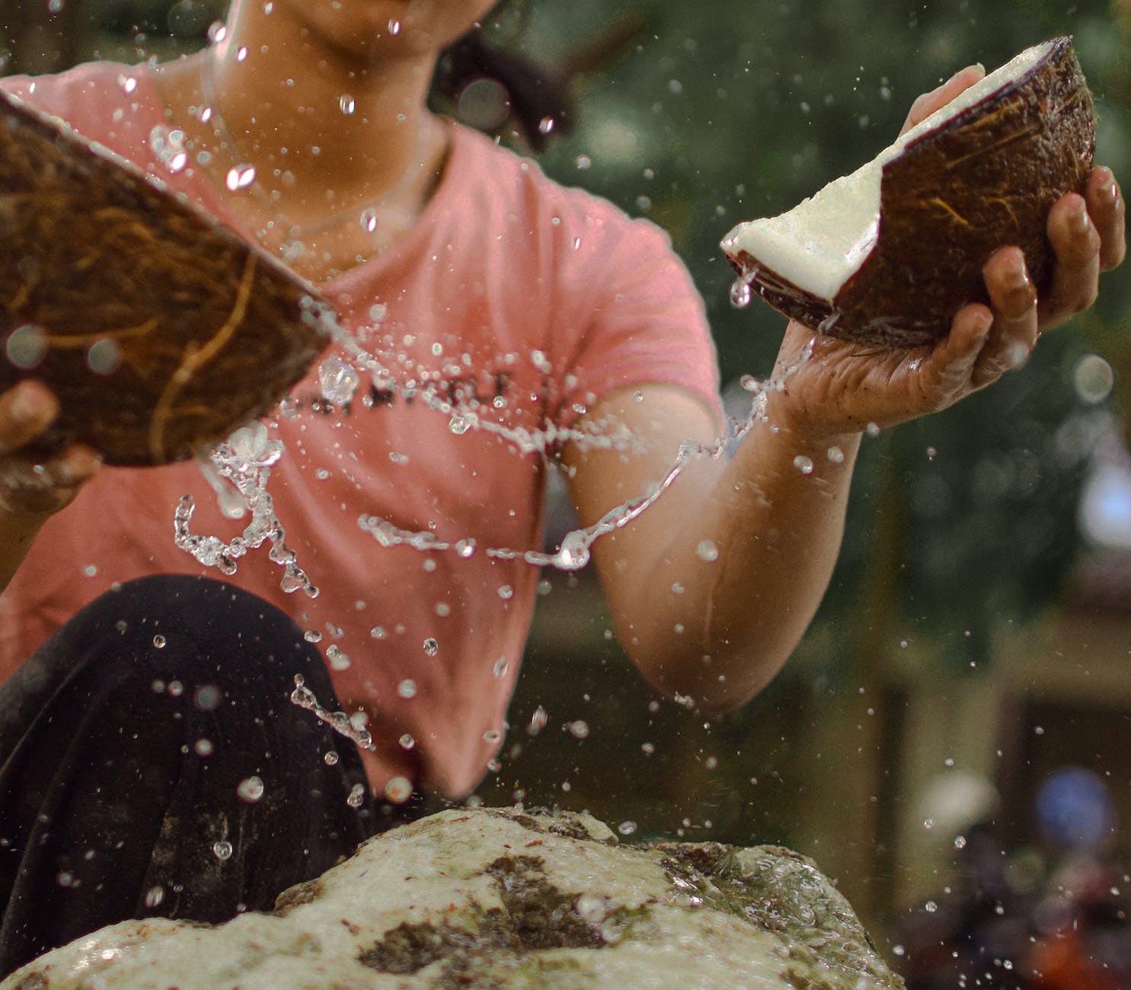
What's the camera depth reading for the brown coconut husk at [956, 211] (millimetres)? 488 mm.
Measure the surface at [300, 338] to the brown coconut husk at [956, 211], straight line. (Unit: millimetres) 204 mm.
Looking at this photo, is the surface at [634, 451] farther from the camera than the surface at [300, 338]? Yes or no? Yes.
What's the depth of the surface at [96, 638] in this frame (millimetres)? 529 mm.
